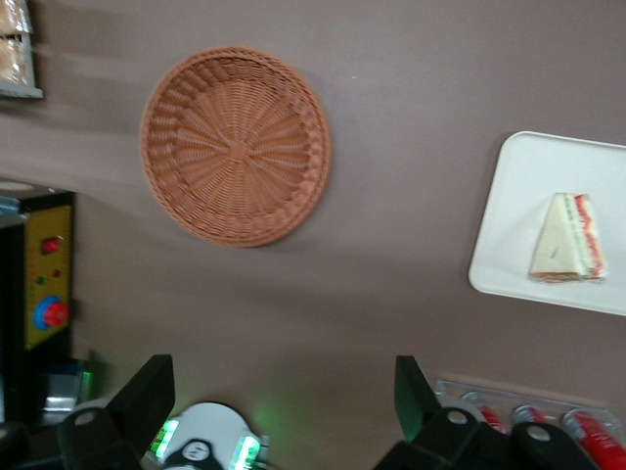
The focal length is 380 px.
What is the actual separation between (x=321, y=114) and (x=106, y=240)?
1.461 ft

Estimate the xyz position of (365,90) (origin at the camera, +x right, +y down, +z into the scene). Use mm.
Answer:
(77, -231, 586)

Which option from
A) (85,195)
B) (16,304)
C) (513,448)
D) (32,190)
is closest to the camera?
(513,448)

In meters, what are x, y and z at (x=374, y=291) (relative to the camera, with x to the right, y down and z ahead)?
(0.102, 0.089, 0.660)

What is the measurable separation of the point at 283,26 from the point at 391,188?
11.77 inches

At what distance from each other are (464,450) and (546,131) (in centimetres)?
62.1

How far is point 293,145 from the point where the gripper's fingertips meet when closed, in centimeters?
48.0

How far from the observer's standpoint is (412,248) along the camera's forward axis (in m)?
0.64

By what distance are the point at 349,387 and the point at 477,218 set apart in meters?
0.38

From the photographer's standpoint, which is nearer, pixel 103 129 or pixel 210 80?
pixel 210 80

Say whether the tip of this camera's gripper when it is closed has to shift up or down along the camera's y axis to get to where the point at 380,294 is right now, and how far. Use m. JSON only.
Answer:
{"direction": "down", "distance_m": 0.042}

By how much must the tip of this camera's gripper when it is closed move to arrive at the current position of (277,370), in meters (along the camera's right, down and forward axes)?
(-0.060, 0.192, 0.547)

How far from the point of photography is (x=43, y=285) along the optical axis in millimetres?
617

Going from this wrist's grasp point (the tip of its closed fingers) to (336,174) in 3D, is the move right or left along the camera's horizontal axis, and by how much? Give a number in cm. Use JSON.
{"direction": "right", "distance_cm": 4.7}

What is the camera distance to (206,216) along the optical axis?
2.052 ft

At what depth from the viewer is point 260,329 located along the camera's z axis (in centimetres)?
69.4

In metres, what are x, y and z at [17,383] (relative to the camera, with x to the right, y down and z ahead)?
(-0.481, 0.231, 0.609)

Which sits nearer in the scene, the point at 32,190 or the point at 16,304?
the point at 16,304

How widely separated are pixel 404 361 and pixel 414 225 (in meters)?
0.51

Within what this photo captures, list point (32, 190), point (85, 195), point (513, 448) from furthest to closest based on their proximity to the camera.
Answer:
point (85, 195) → point (32, 190) → point (513, 448)

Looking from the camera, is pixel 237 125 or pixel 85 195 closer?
pixel 237 125

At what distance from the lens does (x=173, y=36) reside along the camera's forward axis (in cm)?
58.9

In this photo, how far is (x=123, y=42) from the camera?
597 millimetres

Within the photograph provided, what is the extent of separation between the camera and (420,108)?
58.6 centimetres

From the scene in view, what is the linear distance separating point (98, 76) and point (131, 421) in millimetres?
662

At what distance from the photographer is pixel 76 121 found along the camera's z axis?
632mm

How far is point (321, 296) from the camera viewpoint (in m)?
0.67
